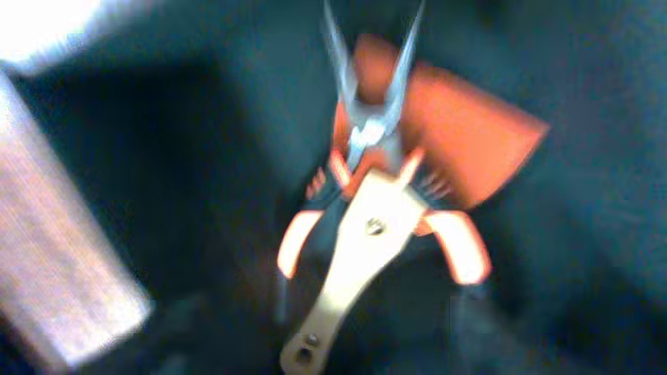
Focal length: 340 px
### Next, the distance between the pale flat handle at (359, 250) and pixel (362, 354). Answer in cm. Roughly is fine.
8cm

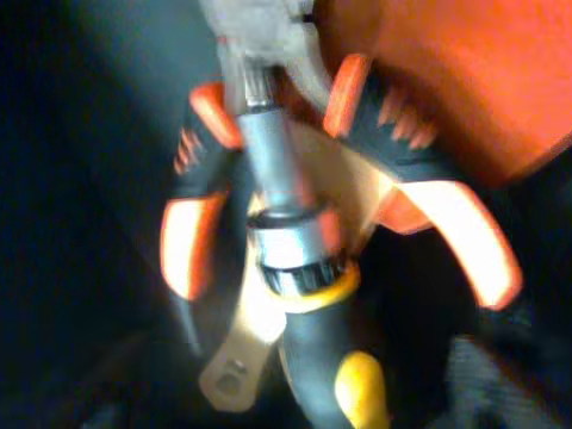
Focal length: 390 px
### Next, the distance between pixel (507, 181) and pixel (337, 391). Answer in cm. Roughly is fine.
7cm

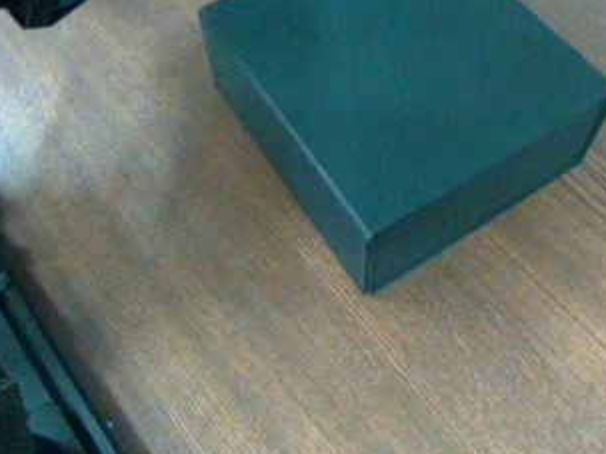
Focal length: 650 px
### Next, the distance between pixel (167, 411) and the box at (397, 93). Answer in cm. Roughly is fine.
23cm

